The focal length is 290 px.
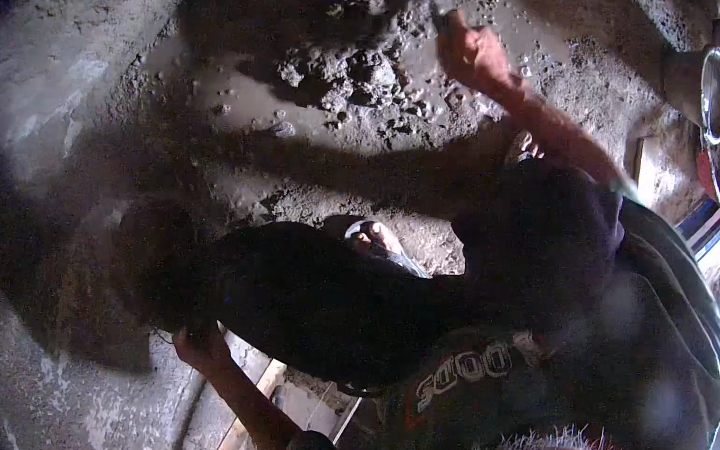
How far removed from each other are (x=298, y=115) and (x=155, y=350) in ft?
2.100

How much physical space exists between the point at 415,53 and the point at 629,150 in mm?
585

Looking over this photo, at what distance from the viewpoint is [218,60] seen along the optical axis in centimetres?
46.3

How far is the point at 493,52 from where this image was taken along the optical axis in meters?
0.286

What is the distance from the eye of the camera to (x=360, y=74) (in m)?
0.452

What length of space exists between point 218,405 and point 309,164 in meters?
0.694

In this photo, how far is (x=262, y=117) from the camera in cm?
52.9

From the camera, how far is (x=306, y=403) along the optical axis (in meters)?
1.001

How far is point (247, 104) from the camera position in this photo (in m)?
0.516

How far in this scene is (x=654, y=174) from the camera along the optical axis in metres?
0.481

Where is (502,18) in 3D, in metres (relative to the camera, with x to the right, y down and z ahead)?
(0.243, -0.379, 0.375)

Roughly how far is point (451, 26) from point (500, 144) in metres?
0.287

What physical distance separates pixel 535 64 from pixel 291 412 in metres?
1.279

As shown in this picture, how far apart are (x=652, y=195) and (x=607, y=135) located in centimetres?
32.8

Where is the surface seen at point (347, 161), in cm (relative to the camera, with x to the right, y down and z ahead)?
(-2.5, -12.8, 57.6)

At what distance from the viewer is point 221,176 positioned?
61.2 centimetres

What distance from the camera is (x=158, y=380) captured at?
50.2 cm

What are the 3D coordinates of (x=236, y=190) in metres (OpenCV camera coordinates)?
(-0.290, -0.082, 0.633)
